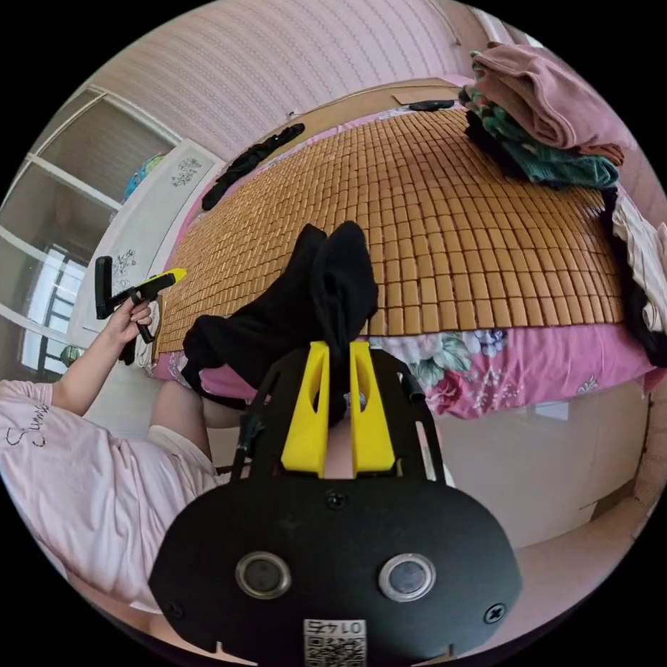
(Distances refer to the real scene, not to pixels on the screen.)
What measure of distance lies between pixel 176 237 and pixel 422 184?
1.64 meters

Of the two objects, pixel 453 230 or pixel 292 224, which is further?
pixel 292 224

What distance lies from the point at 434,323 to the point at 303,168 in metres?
0.70

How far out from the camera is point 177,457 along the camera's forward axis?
0.32 metres

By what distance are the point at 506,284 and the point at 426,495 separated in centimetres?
29.7

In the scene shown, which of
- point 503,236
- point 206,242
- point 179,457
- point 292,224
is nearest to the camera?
point 503,236

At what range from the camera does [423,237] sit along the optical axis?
29.2cm

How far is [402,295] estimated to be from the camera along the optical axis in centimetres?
28.4

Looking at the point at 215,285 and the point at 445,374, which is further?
the point at 215,285

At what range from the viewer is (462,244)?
0.843 feet

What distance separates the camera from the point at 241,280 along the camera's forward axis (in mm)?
493

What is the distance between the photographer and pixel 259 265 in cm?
47.3

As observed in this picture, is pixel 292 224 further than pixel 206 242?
No

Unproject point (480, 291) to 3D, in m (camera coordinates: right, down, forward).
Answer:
(0.201, -0.060, 0.231)

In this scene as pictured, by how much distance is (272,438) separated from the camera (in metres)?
0.07

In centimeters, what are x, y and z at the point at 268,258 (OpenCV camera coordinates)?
(-16.0, -18.5, 46.5)

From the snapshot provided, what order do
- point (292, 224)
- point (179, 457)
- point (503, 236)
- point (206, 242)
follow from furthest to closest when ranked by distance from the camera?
point (206, 242)
point (292, 224)
point (179, 457)
point (503, 236)

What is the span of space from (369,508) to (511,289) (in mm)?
308

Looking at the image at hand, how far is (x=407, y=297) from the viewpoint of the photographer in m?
0.28

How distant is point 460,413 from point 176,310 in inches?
39.34

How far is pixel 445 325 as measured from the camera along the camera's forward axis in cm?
24.6

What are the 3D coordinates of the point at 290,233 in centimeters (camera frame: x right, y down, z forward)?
(-10.5, -24.5, 45.6)

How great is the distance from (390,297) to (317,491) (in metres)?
0.28
